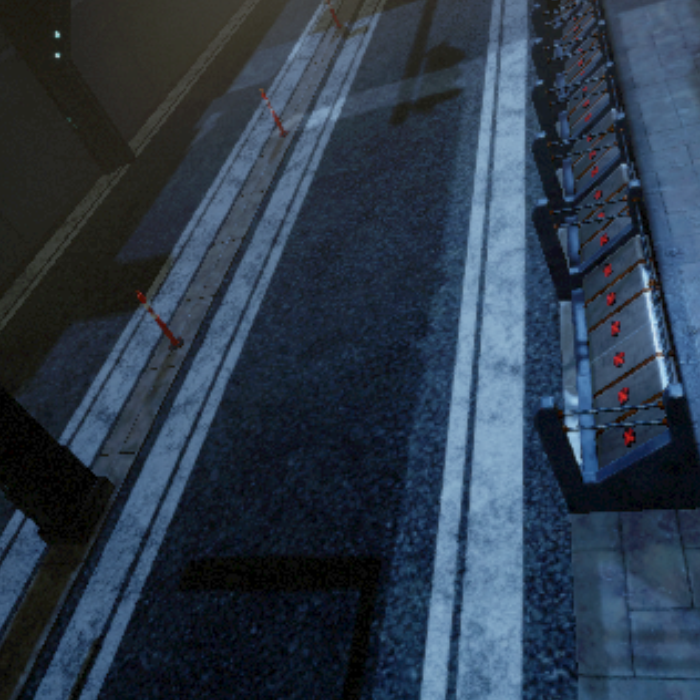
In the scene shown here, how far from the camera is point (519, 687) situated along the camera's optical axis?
5.26 metres

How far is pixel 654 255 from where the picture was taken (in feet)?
21.7

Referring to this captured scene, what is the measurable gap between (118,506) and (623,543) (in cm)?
509

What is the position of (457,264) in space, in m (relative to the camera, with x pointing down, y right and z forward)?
(-1.07, 1.29, 8.39)

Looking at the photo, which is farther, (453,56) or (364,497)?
(453,56)

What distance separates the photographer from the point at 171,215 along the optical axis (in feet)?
40.5

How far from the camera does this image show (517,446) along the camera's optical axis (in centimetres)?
645

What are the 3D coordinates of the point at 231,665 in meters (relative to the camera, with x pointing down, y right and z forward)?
(2.39, -0.92, 6.25)

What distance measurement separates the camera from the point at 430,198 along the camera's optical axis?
9.55 metres

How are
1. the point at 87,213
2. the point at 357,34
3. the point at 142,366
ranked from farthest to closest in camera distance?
the point at 357,34 > the point at 87,213 > the point at 142,366

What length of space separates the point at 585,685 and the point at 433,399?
2.77m

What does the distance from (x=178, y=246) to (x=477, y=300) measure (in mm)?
5627

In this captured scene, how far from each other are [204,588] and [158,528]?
0.99 meters

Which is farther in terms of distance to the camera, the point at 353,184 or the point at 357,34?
the point at 357,34

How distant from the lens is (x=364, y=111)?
12.2 m

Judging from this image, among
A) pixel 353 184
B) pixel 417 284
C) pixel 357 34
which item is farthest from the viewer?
pixel 357 34

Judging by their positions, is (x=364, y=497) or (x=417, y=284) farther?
(x=417, y=284)

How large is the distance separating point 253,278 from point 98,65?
8865 mm

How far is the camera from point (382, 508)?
6617 mm

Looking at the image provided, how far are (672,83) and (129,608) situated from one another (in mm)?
8973

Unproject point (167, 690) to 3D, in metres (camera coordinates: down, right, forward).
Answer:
(2.59, -1.44, 6.35)

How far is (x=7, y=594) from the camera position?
7803 millimetres

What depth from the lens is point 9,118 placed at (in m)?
13.1
